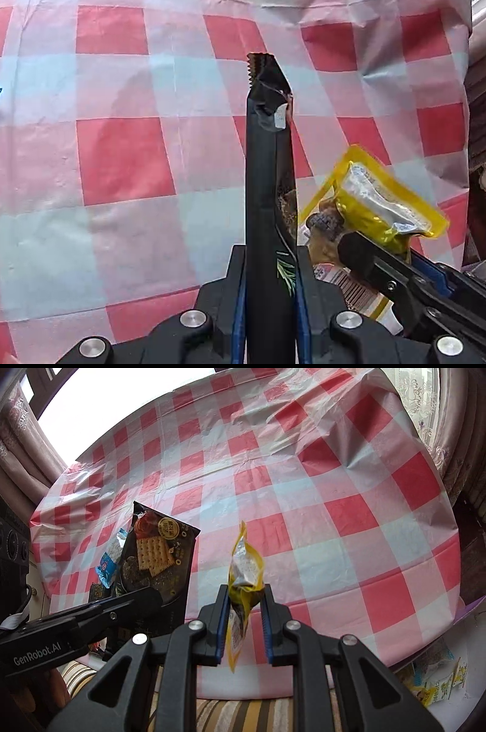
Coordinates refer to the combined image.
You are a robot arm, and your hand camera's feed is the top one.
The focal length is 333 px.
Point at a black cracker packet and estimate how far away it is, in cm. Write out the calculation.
Location: (271, 186)
Edges: (245, 248), (295, 248)
Span in the image = 295 - 245 = 50 px
True span ≈ 1.5 cm
Depth = focal length * true span / span in the image = 333 * 1.5 / 50 = 10.0 cm
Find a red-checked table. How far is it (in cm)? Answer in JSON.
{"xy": [121, 13], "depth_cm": 22.7}
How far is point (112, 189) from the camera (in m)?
0.18
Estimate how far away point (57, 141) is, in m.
0.17
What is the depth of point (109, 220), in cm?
16.8
